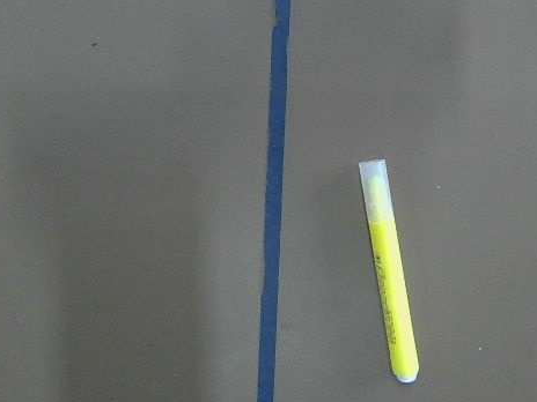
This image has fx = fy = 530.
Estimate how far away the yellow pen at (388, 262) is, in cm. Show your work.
Physical span: about 13.5 cm
Endpoints: (371, 161), (408, 382)
Span in the image = sqrt((408 - 371)^2 + (382 - 161)^2) = 224 px
Depth = focal length * physical span / span in the image = 530 * 13.5 / 224 = 31.9 cm
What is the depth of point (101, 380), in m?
0.327
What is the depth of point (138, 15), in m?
0.316
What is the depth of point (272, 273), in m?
0.325
